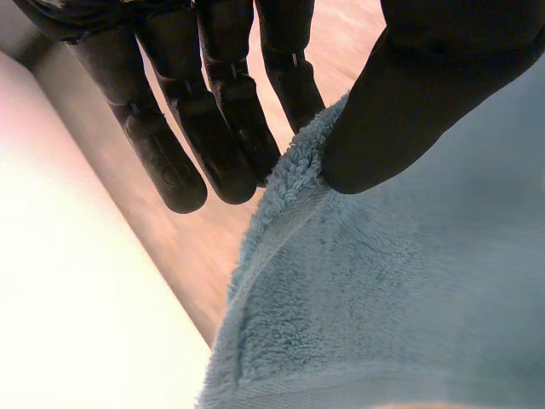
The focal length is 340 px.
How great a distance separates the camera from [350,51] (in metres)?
0.723

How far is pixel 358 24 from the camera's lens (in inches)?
28.64

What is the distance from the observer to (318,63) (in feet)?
2.495

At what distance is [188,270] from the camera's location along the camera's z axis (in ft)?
2.517

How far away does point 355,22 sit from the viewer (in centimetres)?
73.1

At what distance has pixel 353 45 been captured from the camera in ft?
2.368

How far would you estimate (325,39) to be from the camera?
756mm

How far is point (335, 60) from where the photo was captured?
0.738 meters

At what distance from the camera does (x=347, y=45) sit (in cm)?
72.9
